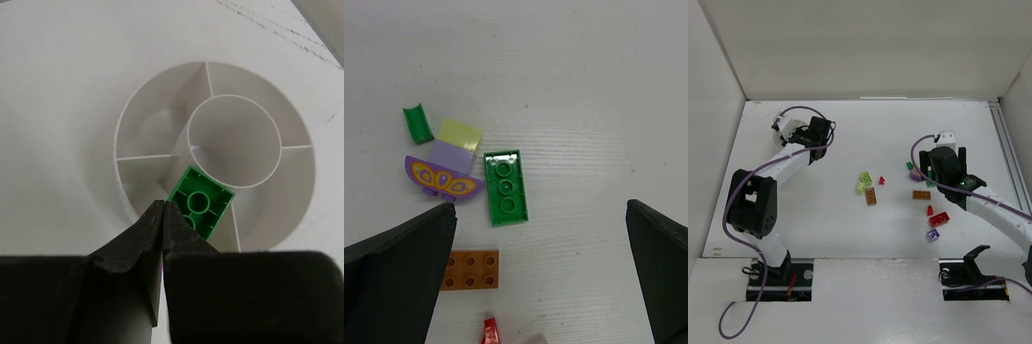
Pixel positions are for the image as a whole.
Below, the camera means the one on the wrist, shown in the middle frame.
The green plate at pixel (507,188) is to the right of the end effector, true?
no
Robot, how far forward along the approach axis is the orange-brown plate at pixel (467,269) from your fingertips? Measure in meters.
0.012 meters or so.
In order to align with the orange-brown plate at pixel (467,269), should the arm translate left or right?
I'm going with left.
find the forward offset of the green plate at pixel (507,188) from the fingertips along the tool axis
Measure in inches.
3.0 inches more.
